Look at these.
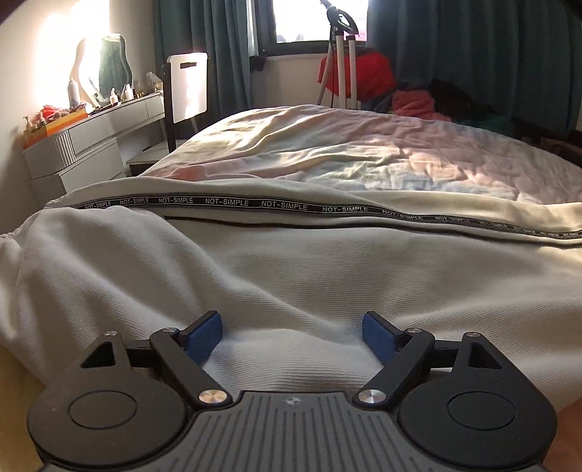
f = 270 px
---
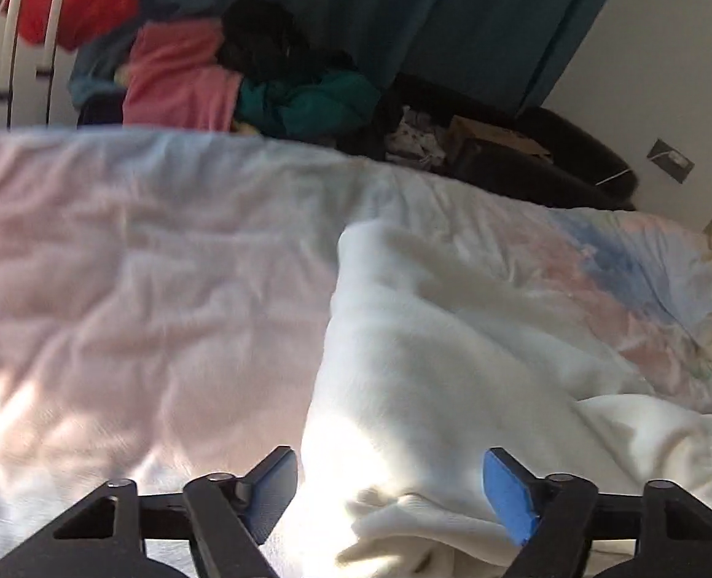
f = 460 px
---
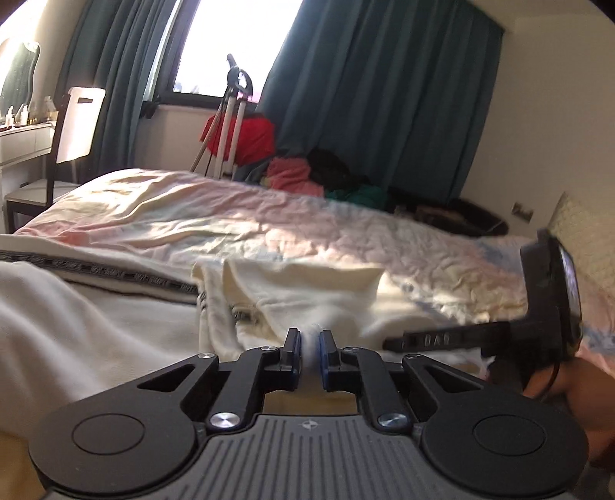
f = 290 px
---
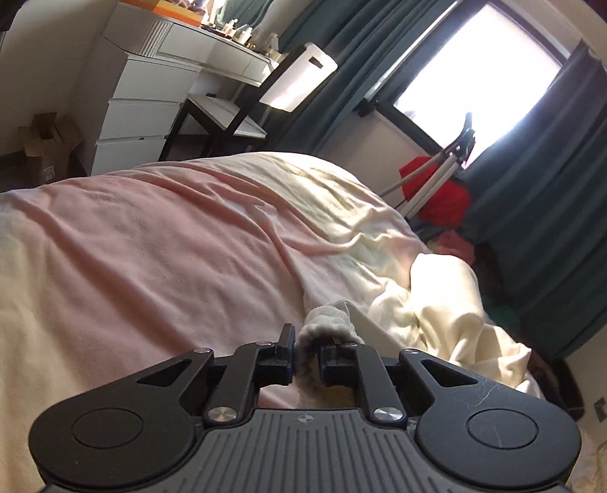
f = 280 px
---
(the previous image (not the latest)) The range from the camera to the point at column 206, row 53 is 57 in.
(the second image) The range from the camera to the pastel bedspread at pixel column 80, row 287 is 9 in.
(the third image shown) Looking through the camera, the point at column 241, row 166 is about 57 in away.
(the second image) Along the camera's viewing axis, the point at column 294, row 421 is 9 in out.
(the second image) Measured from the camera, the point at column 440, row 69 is 56 in away.
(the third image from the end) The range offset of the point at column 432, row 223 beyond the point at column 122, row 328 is 9 in.
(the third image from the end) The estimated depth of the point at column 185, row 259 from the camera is 11 in.
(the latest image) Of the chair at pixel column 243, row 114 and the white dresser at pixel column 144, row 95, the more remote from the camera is the chair.
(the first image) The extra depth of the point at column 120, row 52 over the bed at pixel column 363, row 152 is 28 in.
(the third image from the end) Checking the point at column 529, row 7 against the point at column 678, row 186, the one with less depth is the point at column 678, row 186.
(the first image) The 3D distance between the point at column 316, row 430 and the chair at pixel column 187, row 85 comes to 60 in.
